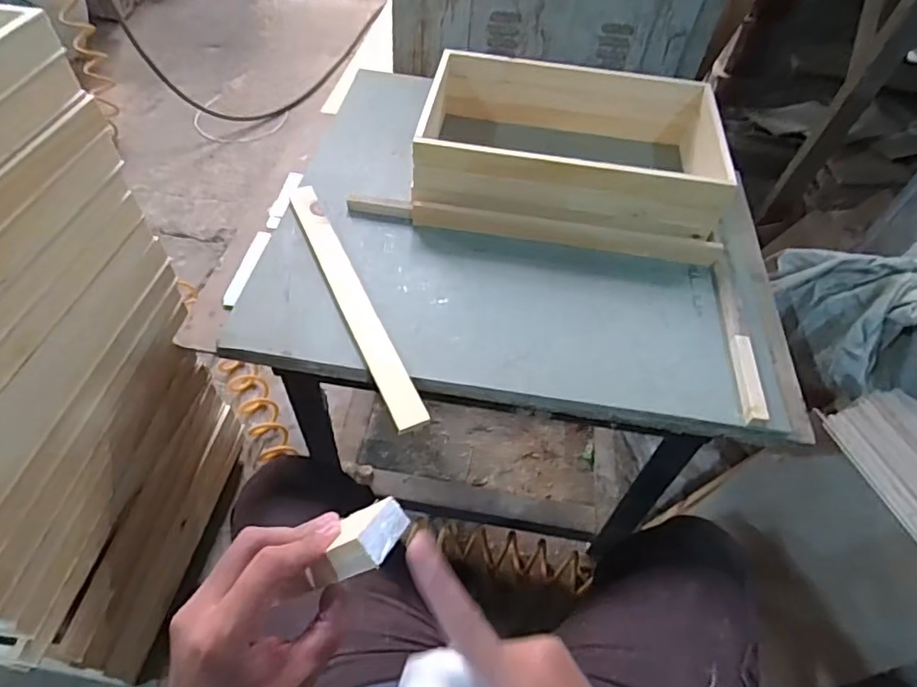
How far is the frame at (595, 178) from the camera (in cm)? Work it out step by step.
Edge pixels: (412, 146), (736, 172)
Actual size ~ 45.5 cm
Apparent size = sqrt((736 - 412)**2 + (172 - 146)**2) = 325 px
Focal length ~ 560 px
Depth = focal length * actual size / apparent size = 560 * 45.5 / 325 = 78.4 cm
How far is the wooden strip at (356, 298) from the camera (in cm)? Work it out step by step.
Edge pixels: (297, 187), (416, 427)
Actual size ~ 30.6 cm
Apparent size = sqrt((416 - 297)**2 + (427 - 187)**2) = 268 px
Depth = focal length * actual size / apparent size = 560 * 30.6 / 268 = 63.9 cm
